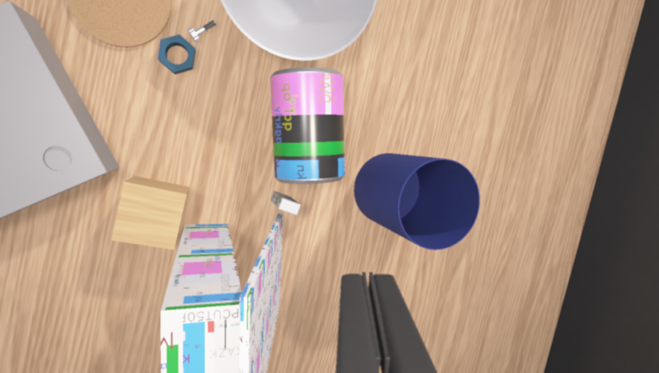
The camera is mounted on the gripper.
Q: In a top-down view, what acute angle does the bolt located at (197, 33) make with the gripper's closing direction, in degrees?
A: 34
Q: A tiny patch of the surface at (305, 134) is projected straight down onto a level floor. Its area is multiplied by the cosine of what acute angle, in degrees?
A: 17
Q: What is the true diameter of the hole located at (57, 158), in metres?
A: 0.021
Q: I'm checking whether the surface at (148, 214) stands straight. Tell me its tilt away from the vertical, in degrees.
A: 90
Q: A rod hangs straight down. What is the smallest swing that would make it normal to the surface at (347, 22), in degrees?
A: 58
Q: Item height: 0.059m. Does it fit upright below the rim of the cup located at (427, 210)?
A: yep
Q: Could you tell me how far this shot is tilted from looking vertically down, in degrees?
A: 18
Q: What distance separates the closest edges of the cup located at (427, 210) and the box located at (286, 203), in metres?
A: 0.077
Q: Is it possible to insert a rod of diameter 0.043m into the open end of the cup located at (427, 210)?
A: yep
